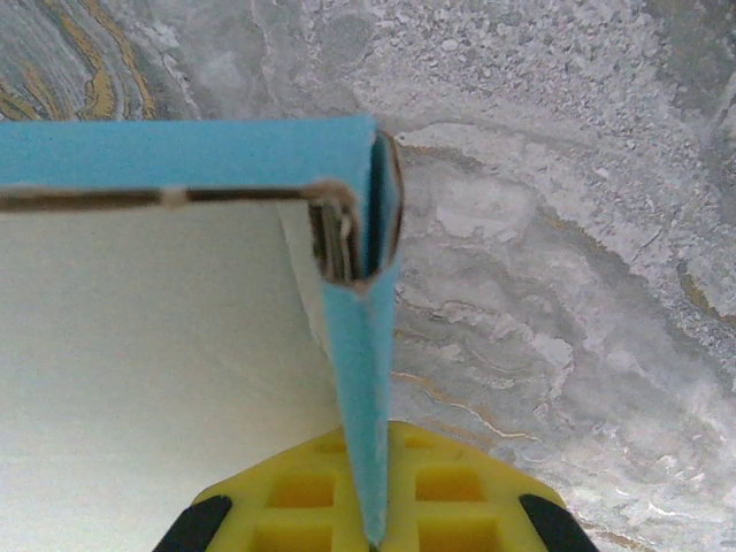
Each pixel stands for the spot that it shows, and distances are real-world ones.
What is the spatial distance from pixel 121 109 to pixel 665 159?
0.131 meters

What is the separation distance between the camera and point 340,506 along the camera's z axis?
0.062 metres

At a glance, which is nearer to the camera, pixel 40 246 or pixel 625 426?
pixel 40 246

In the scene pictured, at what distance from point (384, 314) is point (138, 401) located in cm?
6.6

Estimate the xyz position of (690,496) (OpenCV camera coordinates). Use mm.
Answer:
(95, 65, 132)

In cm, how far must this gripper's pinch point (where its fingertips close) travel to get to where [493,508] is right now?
3.7

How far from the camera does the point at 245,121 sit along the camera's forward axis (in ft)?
0.339

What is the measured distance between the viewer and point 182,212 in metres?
0.101

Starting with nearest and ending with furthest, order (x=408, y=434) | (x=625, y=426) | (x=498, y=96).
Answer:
(x=408, y=434)
(x=498, y=96)
(x=625, y=426)

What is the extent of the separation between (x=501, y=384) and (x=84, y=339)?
10.6cm

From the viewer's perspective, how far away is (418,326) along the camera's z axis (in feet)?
0.381

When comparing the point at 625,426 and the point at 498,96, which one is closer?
the point at 498,96

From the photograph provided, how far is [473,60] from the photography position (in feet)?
0.338

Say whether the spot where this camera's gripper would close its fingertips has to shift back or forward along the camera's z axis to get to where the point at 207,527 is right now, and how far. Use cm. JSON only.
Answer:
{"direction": "back", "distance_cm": 3.6}

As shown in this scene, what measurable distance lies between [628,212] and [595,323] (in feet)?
0.098

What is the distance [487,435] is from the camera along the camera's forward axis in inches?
4.87

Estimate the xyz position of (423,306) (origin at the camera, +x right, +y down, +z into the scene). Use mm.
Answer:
(14, 8, 115)

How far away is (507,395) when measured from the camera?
0.122 meters

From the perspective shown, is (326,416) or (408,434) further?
(326,416)

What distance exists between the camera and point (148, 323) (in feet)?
0.352

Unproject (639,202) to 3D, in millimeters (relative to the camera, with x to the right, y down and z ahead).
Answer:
(68, -19, 112)

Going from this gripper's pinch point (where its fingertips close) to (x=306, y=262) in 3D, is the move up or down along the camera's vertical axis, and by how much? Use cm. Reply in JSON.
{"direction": "up", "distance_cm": 3.9}

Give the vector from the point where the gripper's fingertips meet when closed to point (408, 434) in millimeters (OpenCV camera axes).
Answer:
(6, -6, -9)

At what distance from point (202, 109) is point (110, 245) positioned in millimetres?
37

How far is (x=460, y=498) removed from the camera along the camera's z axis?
72 millimetres

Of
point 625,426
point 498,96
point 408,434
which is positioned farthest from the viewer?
point 625,426

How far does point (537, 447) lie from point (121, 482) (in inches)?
4.52
